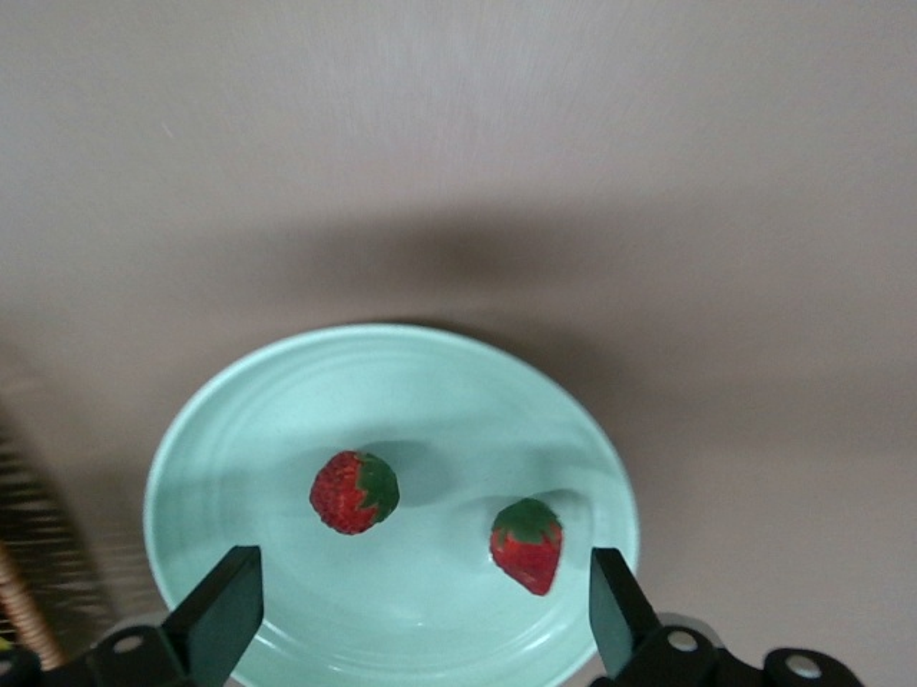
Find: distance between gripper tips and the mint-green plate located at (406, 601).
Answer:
approx 109 millimetres
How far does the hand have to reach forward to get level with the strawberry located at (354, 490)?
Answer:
About 44 millimetres.
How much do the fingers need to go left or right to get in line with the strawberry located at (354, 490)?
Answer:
Estimate: 30 millimetres to the left.
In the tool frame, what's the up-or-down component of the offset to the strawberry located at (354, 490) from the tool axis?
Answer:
Target offset 6 millimetres up.
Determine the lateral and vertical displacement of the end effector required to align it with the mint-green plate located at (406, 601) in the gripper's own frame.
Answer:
Go 16 millimetres to the left and 63 millimetres down.
